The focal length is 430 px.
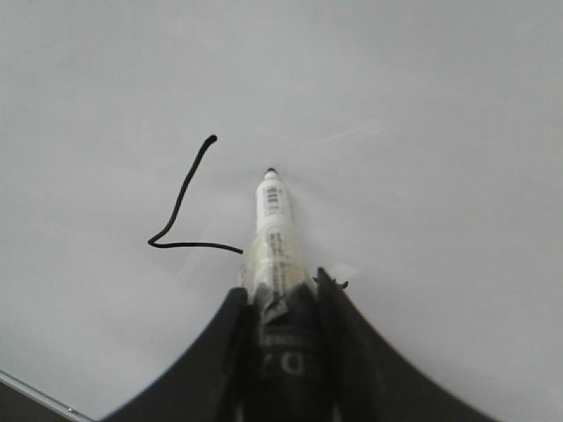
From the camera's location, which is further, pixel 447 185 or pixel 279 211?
pixel 447 185

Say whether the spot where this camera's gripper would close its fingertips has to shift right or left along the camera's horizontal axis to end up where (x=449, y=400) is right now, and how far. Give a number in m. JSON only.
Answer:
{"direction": "right", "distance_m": 0.023}

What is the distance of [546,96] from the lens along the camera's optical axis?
15.8 cm

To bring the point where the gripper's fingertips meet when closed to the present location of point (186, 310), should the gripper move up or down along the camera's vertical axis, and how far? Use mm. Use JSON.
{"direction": "down", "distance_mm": 41}

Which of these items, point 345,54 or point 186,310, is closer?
point 345,54

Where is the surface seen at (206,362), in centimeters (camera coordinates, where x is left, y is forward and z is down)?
(1.3, 7.8, 2.9)

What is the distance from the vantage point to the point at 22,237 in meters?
0.316

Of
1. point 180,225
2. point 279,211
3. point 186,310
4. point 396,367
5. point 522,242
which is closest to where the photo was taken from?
point 396,367

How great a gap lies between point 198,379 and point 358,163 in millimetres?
141

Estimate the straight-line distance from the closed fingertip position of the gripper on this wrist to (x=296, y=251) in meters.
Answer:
0.028

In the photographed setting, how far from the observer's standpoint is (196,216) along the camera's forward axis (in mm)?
247

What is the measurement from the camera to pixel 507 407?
223 mm

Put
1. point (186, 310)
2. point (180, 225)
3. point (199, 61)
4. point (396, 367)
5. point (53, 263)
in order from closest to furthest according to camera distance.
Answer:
point (396, 367) → point (199, 61) → point (180, 225) → point (186, 310) → point (53, 263)

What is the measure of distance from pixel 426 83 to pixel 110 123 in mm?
166

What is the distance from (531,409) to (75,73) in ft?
0.961

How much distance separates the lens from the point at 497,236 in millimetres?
187

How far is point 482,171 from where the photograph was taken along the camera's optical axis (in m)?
0.177

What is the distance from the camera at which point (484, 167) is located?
6.94 inches

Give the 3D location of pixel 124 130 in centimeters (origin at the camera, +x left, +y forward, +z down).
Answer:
(8.5, 23.9, -3.9)

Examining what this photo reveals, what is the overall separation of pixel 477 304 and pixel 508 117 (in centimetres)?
8.9

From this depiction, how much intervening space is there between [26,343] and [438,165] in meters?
0.377

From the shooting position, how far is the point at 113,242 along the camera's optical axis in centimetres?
28.3

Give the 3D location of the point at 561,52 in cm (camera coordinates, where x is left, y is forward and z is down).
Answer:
(-9.8, 15.0, -5.1)

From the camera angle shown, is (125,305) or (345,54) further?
(125,305)

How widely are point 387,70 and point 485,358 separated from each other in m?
0.148

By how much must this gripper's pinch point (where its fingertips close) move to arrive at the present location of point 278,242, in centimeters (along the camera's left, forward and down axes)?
(0.3, 2.4, -1.9)

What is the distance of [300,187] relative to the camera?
21.3cm
